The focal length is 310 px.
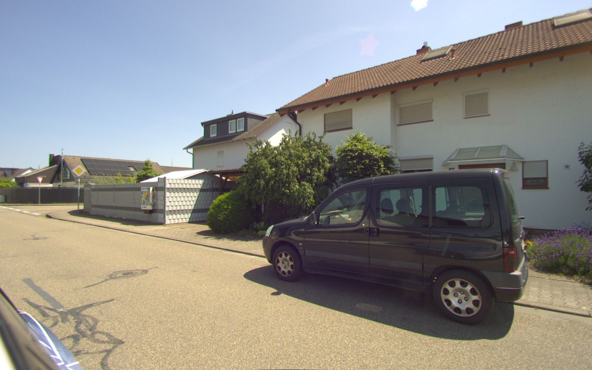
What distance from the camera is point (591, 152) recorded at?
357 inches

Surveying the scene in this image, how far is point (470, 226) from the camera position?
3.55 m

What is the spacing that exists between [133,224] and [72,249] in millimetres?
6332

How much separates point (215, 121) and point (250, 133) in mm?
4976

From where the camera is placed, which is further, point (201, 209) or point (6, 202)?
point (6, 202)

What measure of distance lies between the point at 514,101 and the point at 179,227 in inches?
535

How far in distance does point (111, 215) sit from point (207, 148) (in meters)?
12.5

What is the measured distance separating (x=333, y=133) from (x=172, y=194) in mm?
7812

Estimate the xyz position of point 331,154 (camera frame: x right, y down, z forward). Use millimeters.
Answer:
(1546, -1081, 11753)

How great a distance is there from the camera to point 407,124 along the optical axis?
1248 cm

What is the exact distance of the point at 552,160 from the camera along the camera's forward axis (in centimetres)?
965

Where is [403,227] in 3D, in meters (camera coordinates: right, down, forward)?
(1.41, 0.53, 3.88)

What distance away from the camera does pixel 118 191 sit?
1704 cm

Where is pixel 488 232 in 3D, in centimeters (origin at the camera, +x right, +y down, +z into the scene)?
(214, 51, 333)

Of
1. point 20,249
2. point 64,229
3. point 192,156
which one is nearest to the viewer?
point 20,249

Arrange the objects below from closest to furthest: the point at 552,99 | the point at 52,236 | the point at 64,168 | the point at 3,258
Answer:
the point at 3,258, the point at 552,99, the point at 52,236, the point at 64,168

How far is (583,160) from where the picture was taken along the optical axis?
362 inches

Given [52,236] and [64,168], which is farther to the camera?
[64,168]

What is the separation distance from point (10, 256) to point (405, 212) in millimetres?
8763

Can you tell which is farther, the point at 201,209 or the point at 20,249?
the point at 201,209

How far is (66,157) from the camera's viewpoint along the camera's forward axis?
46.2m

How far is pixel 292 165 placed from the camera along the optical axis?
32.4 ft

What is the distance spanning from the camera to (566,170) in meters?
9.44
